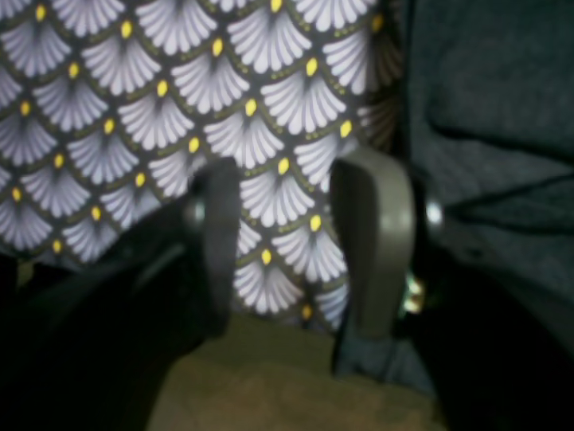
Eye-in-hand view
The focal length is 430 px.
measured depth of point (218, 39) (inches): 6.6
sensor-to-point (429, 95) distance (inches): 5.5
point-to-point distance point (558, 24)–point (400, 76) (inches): 2.1
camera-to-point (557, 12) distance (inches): 5.5
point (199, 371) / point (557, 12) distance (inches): 45.4
